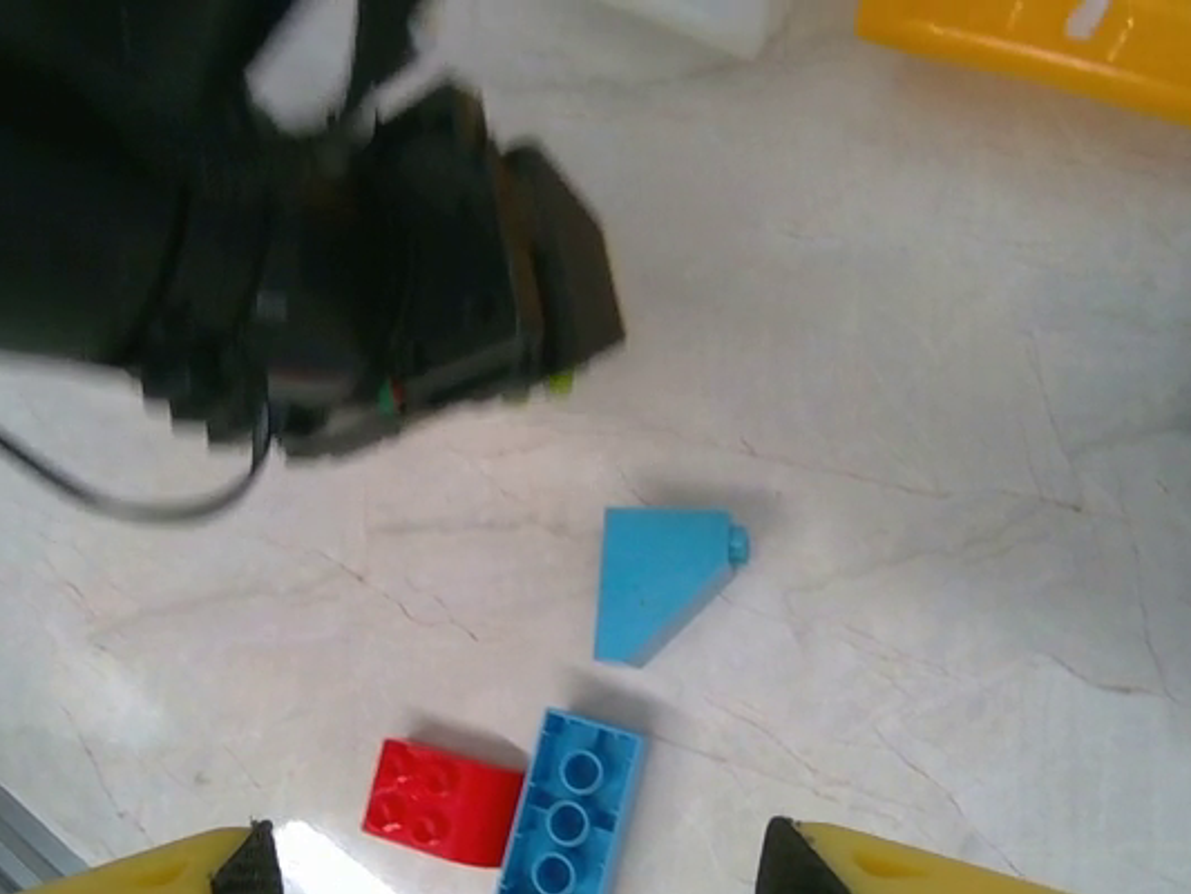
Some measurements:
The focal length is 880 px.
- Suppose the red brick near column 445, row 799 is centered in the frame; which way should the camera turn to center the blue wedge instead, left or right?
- Right
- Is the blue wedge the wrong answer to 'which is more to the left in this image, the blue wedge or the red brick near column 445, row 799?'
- Yes
